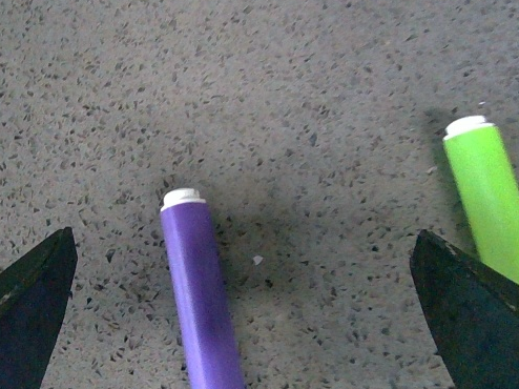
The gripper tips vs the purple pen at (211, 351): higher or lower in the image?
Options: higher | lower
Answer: higher
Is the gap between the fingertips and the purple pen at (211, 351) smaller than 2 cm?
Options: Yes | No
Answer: No
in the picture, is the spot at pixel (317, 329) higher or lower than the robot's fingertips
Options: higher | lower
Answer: lower
